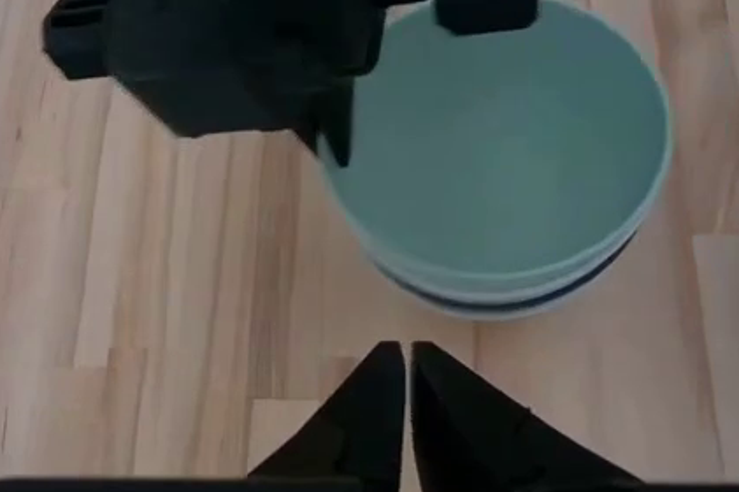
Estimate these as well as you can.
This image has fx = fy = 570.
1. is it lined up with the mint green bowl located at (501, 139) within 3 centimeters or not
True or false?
false
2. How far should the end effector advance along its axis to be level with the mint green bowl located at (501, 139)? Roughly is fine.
0.20 meters
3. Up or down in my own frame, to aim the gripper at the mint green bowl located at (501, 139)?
up
